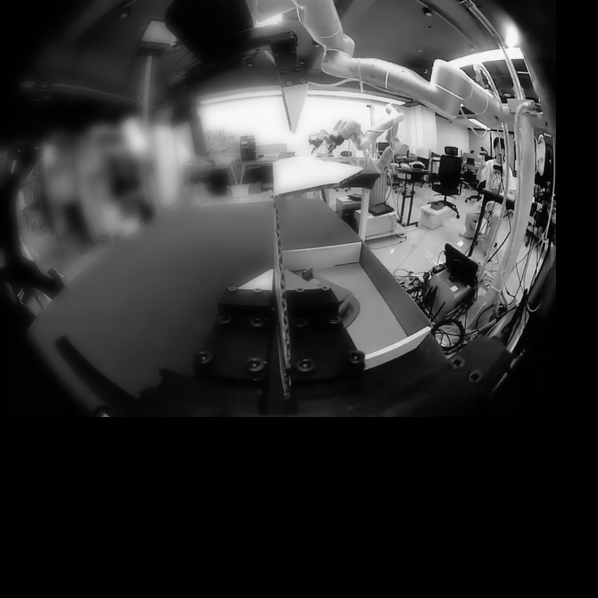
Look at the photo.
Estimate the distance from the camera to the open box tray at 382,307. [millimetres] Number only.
180

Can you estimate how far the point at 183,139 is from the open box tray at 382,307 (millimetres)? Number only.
288

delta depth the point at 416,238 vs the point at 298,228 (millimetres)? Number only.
1190

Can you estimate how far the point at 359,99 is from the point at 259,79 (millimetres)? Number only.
2815

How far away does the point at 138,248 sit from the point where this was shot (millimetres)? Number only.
369

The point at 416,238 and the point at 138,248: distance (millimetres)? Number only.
2339

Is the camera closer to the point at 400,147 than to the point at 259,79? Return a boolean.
True

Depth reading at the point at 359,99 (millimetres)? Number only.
4264

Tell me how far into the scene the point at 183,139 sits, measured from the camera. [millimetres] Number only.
133

